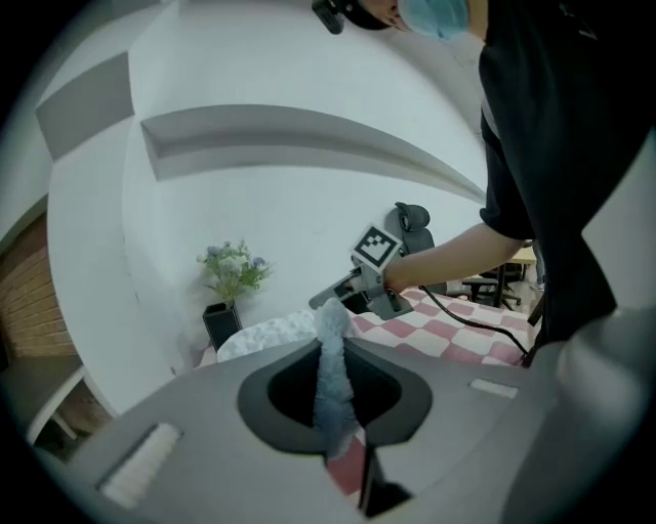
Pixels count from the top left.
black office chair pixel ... <413, 218>
